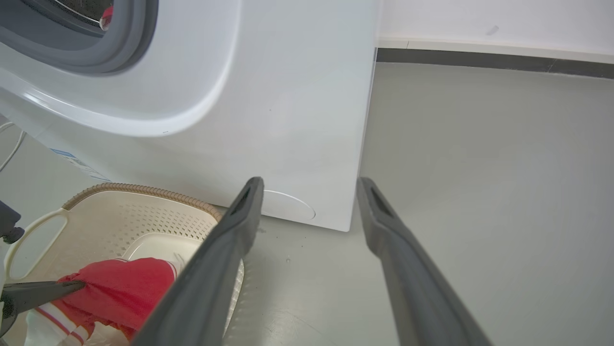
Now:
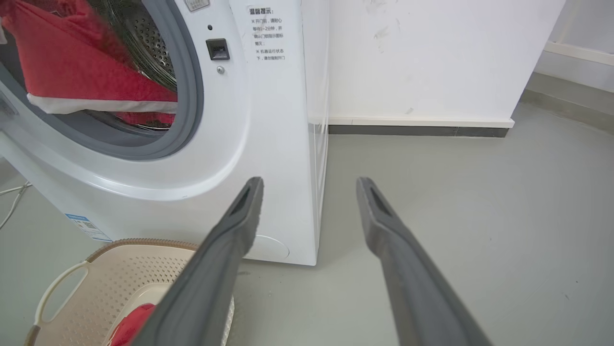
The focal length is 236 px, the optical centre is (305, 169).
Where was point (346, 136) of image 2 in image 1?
[396, 64]
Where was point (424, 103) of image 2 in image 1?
[518, 19]
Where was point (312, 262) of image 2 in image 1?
[344, 228]
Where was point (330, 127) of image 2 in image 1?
[378, 50]
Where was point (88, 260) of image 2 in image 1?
[65, 207]
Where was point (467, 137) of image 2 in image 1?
[565, 74]
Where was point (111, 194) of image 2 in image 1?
[79, 125]
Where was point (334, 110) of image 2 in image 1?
[384, 26]
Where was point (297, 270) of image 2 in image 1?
[323, 233]
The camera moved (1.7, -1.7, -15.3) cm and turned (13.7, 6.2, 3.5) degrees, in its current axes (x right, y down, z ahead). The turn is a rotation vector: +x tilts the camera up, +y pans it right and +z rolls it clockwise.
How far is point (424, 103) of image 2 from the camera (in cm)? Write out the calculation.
Same point in image 1: (518, 19)
Lens distortion: too large to triangulate
Depth: about 84.2 cm
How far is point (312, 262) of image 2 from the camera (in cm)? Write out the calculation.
Same point in image 1: (344, 228)
Lens distortion: small
Corrected for the turn = (344, 228) rotated by (-13.7, -6.2, -3.5) degrees = (326, 290)
Shift in y = 290 - 262 = 28 px
Pixels from centre = 290 - 169 = 121 px
Depth = (focal length * move down - pixels from centre * move ahead) / shift = (236 * (-1.7) - 121 * (-15.3)) / 28 = (-401.2 - (-1851.3)) / 28 = 1450.1 / 28 = 51.8 cm
